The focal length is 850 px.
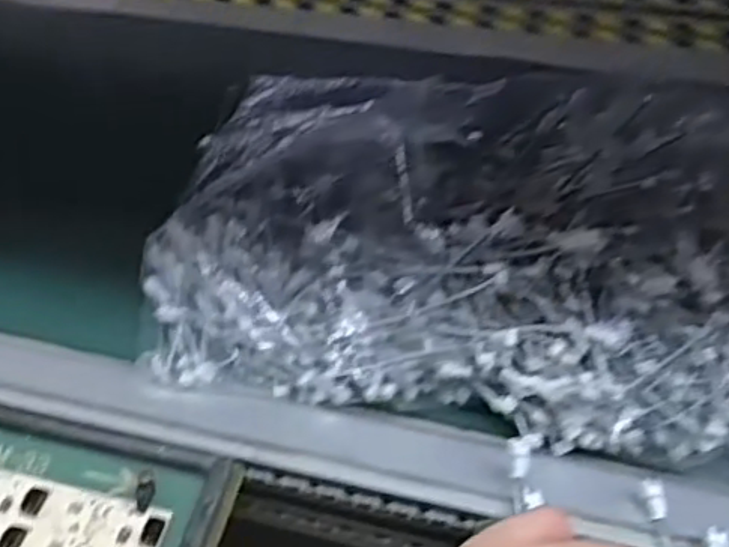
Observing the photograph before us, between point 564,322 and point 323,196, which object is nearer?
point 564,322

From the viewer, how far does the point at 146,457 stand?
0.43 meters

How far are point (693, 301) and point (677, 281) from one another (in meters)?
0.01

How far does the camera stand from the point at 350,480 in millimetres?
440

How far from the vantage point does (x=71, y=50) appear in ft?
2.61

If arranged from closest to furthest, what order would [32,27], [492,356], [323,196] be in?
[492,356]
[323,196]
[32,27]

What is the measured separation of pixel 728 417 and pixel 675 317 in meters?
0.06

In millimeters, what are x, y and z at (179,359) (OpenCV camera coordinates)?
(-107, 50, 477)

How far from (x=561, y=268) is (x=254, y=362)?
0.18 m

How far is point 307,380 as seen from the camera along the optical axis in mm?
470

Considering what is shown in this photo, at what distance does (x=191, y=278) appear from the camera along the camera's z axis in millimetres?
517

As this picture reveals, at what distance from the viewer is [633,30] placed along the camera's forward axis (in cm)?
67.7

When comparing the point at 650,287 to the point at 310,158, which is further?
the point at 310,158

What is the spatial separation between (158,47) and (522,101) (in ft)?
1.24

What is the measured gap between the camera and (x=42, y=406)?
1.489 ft

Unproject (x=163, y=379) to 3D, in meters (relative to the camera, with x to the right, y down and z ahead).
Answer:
(-0.115, 0.060, 0.469)

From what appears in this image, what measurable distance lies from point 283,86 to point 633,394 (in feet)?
1.16

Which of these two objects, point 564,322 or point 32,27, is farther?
point 32,27

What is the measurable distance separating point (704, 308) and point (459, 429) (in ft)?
0.45

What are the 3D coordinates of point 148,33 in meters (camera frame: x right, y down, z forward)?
(-0.209, -0.226, 0.814)

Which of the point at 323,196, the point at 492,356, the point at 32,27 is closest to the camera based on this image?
the point at 492,356

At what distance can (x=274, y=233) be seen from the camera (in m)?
0.53

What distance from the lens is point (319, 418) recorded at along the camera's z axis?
469 mm
